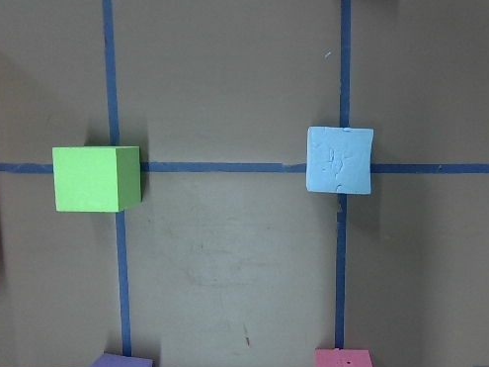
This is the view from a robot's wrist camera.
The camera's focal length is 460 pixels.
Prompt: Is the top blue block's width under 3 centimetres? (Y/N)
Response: N.

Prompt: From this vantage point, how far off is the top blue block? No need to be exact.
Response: About 42 centimetres.

